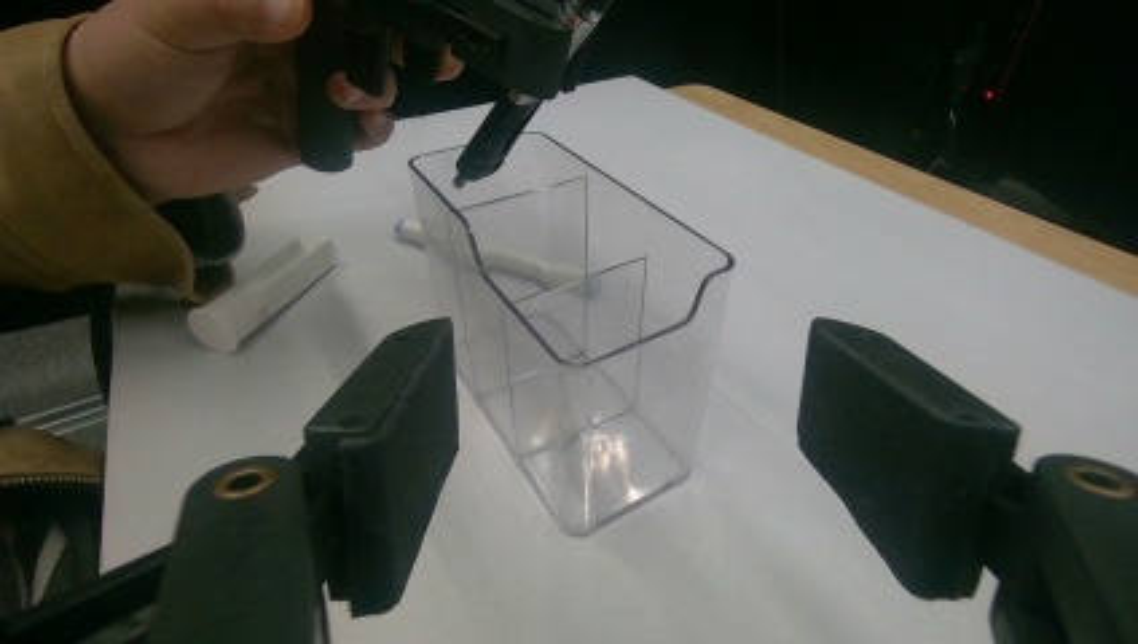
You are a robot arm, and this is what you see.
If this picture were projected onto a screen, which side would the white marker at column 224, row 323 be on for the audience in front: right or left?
left
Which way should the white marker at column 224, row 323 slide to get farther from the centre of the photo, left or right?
left
